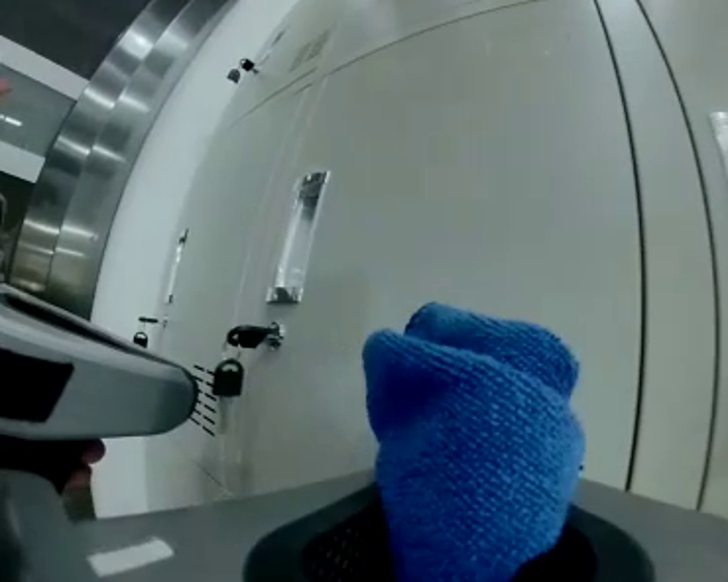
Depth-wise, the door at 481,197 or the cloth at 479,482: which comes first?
That would be the cloth.
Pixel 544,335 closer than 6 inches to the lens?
yes
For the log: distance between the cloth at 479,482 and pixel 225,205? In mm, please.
Somewhere around 393 millimetres.
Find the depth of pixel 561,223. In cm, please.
Around 11.3 centimetres.
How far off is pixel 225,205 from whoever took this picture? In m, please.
0.362 metres.
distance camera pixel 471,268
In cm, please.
Roughly 13.8 centimetres from the viewpoint.
